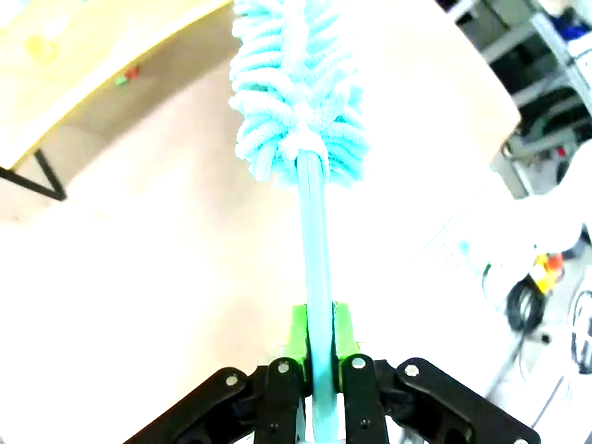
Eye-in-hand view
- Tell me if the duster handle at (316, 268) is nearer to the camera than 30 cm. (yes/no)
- Yes
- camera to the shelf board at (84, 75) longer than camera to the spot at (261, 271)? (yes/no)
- No
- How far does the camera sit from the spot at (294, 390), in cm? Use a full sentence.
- Along the camera's viewing axis, the spot at (294, 390) is 9.4 cm out.
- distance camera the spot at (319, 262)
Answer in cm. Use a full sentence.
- The depth of the spot at (319, 262) is 12.3 cm.
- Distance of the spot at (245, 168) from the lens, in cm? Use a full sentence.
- The camera sees the spot at (245, 168) at a depth of 45.8 cm.
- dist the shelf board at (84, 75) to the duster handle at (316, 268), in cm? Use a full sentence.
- The direct distance between the shelf board at (84, 75) and the duster handle at (316, 268) works out to 30.7 cm.
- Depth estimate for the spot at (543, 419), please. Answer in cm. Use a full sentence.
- The picture puts the spot at (543, 419) at a depth of 60.3 cm.
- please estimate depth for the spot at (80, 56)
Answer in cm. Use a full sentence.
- The spot at (80, 56) appears at a camera distance of 25.9 cm.
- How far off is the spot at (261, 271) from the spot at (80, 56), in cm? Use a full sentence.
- The real-world distance between the spot at (80, 56) and the spot at (261, 271) is approximately 34.8 cm.
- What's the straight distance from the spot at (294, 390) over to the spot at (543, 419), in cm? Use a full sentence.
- Measured in 3D, the distance from the spot at (294, 390) to the spot at (543, 419) is 93.3 cm.
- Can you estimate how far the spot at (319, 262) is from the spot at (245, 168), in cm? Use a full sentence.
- A straight line from the spot at (245, 168) to the spot at (319, 262) would be 35.7 cm long.
